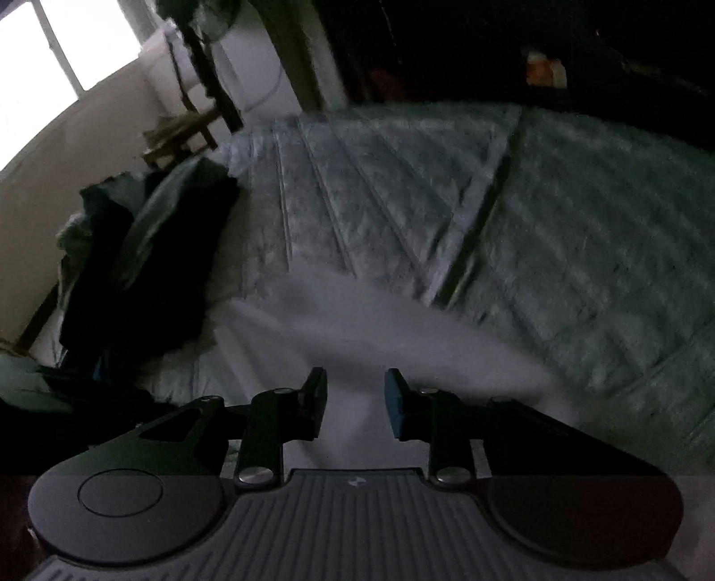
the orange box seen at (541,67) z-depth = 27.4 in
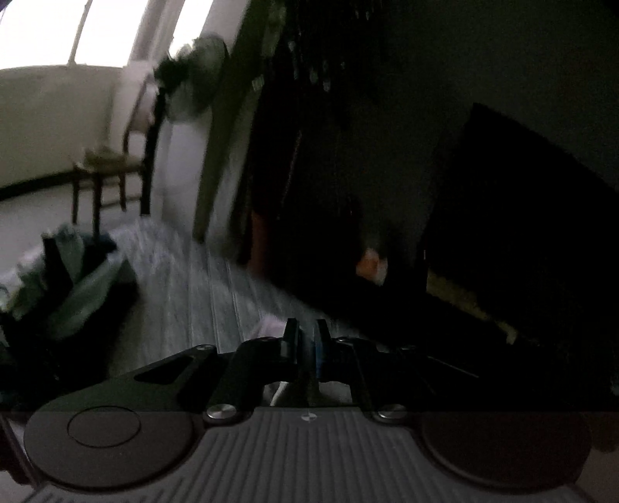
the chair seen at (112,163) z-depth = 48.6 in
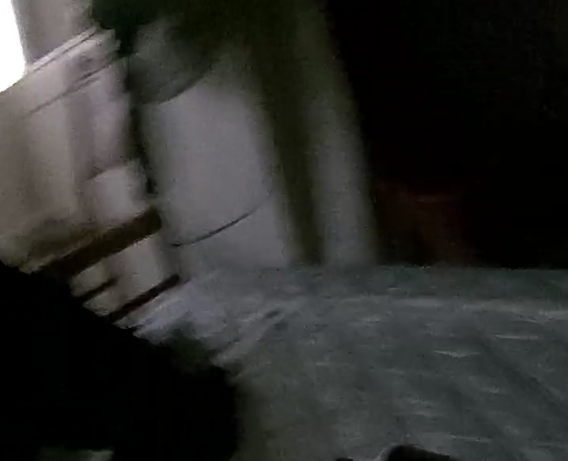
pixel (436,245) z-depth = 46.3 in
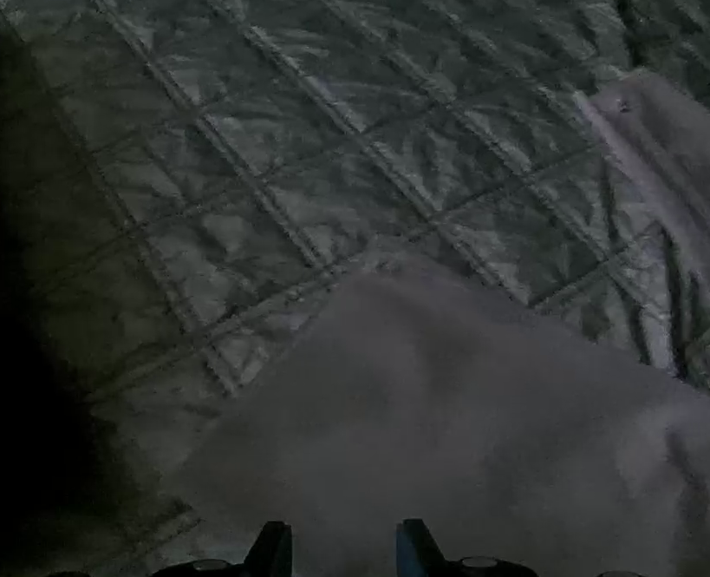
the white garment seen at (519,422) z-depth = 8.2 in
